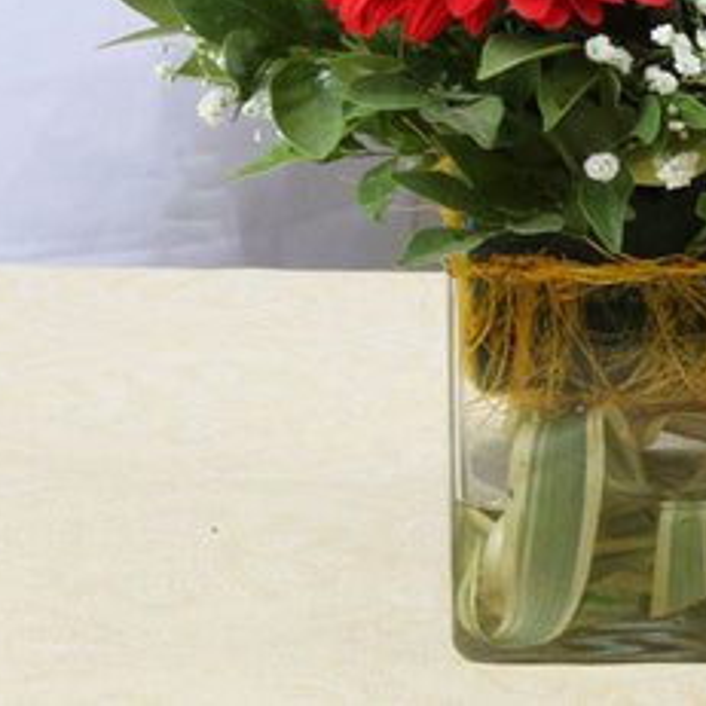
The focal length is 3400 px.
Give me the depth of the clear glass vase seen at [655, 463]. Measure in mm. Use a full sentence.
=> Seen from the camera, the clear glass vase seen at [655, 463] lies at a depth of 838 millimetres.
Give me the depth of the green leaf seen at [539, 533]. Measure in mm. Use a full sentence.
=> The estimated depth of the green leaf seen at [539, 533] from the camera is 839 millimetres.
